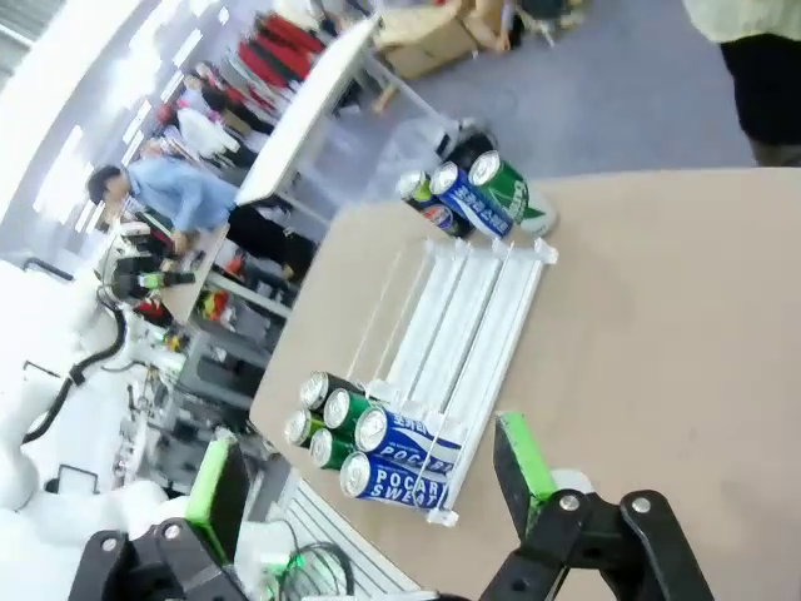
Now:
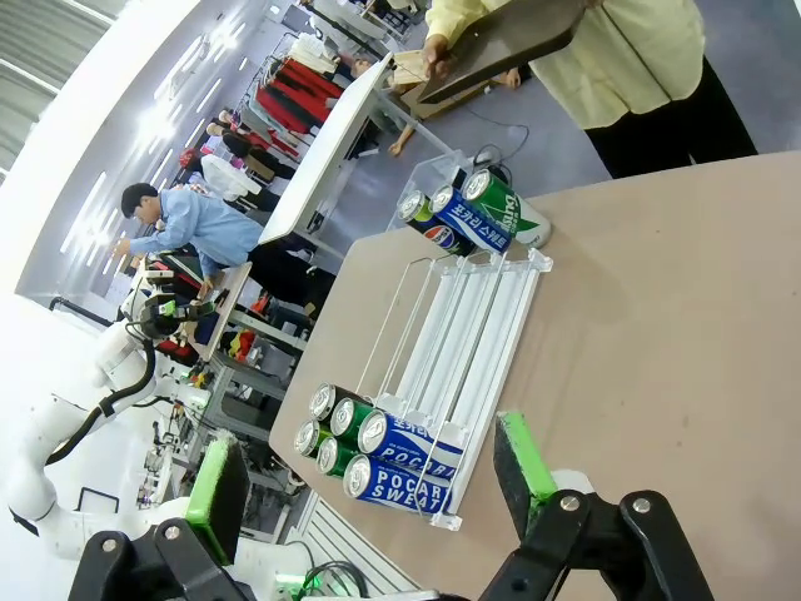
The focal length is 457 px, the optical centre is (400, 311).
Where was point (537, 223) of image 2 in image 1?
[544, 212]
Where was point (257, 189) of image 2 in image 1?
[234, 146]
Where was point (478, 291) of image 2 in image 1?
[477, 276]
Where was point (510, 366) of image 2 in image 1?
[510, 360]
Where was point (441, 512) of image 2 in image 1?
[437, 508]
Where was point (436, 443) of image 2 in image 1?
[435, 440]
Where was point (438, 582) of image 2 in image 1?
[435, 579]
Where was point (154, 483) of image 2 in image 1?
[130, 450]
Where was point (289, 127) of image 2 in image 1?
[268, 81]
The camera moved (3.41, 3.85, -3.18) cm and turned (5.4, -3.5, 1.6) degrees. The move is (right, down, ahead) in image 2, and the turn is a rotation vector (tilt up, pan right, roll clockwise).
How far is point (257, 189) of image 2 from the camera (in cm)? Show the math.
Match in image 1: (234, 146)
Lens distortion: too large to triangulate
Estimated depth ≈ 376.1 cm
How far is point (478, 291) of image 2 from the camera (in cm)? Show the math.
Match in image 1: (477, 276)
Lens distortion: small
Without the rotation = (477, 276) rotated by (-5.4, 3.5, -1.6) degrees = (505, 316)
Shift in x = 505 - 478 = 27 px
Pixels from centre = 505 - 400 = 105 px
Depth = (focal length · move right - pixels from centre · move ahead) / shift = (457 · 3.41 - 105 · (-3.18)) / 27 = (1558.37 - (-333.9)) / 27 = 1892.27 / 27 = 70.1 cm
